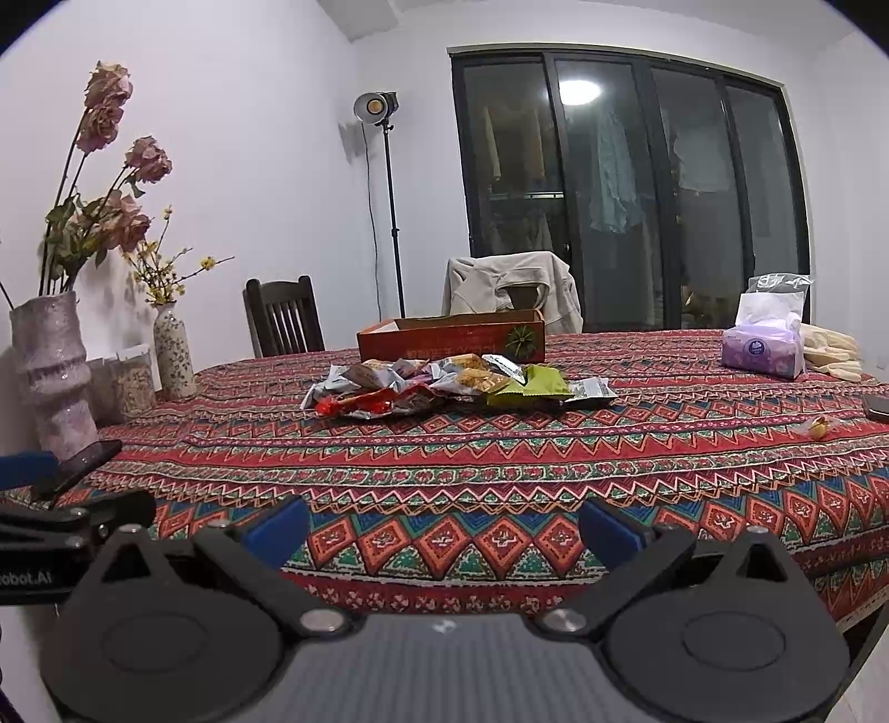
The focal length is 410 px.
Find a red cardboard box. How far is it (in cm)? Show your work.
Location: (517, 335)
Edge pixels: (357, 336), (544, 336)
Size in pixels = 544 - 357 = 187 px
Actual size ≈ 32.3 cm
Distance = focal length × actual size / size in pixels = 410 × 32.3 / 187 = 70.8 cm
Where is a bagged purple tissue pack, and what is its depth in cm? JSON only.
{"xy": [767, 350], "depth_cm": 47.7}
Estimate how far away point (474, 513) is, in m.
0.266
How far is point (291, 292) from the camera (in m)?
1.347
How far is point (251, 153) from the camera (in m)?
1.066
